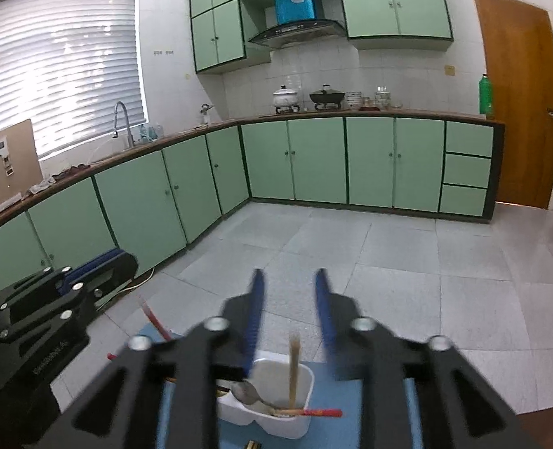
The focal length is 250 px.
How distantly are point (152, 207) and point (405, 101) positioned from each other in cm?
209.5

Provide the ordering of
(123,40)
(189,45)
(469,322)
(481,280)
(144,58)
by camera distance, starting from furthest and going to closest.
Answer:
(189,45) > (144,58) > (123,40) > (481,280) > (469,322)

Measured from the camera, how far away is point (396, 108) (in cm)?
159.8

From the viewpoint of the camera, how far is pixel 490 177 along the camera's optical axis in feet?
4.099

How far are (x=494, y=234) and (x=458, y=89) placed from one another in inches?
47.54

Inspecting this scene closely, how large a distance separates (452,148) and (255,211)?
1.640 m

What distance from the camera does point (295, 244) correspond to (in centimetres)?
162.2

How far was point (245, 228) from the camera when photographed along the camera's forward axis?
192.8 cm

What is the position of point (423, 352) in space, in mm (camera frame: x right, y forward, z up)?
(43, 58, -39)

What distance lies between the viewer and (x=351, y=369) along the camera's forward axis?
61 millimetres

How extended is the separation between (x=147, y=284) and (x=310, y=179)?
1.434 m

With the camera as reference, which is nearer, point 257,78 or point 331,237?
point 331,237

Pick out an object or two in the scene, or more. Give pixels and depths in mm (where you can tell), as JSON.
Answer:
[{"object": "wooden chopstick", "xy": [294, 370]}, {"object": "white two-compartment utensil holder", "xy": [276, 407]}, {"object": "dark counter", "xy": [371, 112], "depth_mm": 1508}, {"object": "metal spoon", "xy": [247, 393], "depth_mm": 221}]

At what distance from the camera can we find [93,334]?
39.50 inches

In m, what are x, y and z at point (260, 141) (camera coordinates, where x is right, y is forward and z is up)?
(-0.143, 2.044, 0.693)

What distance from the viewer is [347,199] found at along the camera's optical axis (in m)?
1.917

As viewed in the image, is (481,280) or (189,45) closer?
(481,280)

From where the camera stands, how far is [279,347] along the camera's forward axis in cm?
93.9
